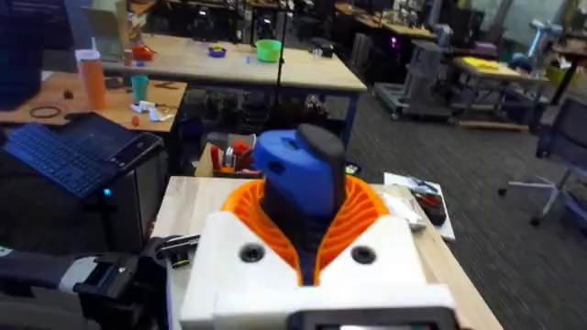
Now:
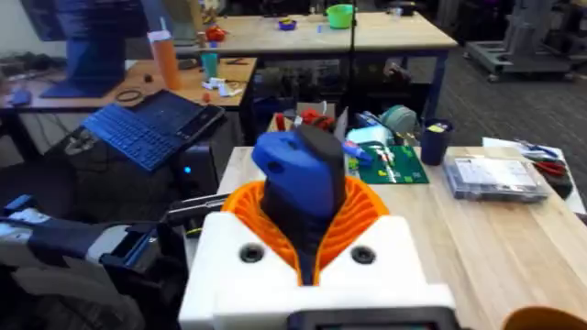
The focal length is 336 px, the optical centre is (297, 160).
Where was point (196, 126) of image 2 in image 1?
[132, 154]
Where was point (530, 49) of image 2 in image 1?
[423, 96]
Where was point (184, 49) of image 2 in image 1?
[109, 66]
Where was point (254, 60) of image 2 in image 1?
[184, 85]
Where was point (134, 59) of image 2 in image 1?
[50, 70]
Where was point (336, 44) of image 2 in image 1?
[263, 77]
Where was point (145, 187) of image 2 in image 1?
[49, 207]
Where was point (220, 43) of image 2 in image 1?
[148, 63]
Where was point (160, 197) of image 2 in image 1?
[67, 218]
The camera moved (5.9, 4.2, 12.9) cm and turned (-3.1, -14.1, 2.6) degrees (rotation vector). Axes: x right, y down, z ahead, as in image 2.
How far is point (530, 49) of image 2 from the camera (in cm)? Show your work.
Match in image 1: (423, 96)
Lens distortion: small
With the camera's turn undone = (423, 96) rotated by (3.1, 14.1, -2.6) degrees = (528, 58)
Disparity in y = 58 − 49 = 9 px, too small to triangulate
Depth by eye ≈ 360.5 cm
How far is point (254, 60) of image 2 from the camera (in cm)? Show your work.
Match in image 1: (184, 85)
Lens distortion: small
With the camera's turn undone = (184, 85) rotated by (3.1, 14.1, -2.6) degrees = (266, 73)
Disparity in y = 73 − 60 = 13 px
Pixels from centre = 73 − 160 = -87 px
Depth = (focal length × move down − pixels from centre × move ahead) ÷ disparity = (336 × 4.2 − (-87) × 12.9) ÷ 13 = (1411.2 − (-1122.3)) ÷ 13 = 2533.5 ÷ 13 = 194.9 cm
